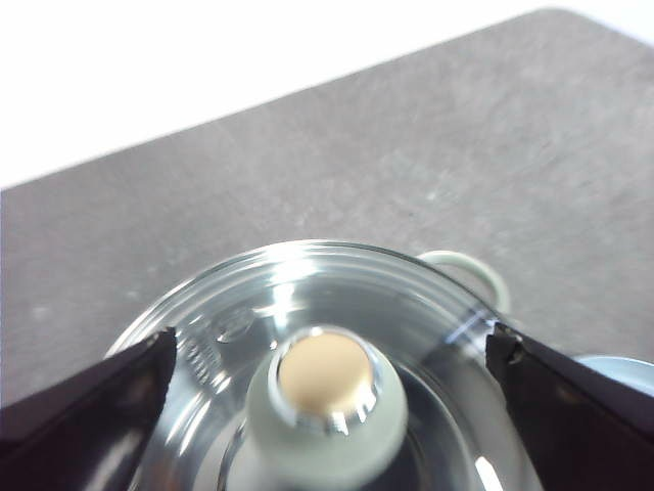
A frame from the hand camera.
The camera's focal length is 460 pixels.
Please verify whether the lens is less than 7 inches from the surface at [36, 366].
no

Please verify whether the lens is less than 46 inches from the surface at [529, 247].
yes

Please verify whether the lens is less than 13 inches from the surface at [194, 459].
yes

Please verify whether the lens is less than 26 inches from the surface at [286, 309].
yes

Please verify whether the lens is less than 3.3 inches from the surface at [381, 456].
no

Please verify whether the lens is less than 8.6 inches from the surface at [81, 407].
yes

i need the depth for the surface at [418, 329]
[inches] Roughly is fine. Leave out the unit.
12

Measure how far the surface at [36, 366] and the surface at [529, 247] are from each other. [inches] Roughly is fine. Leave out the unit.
19

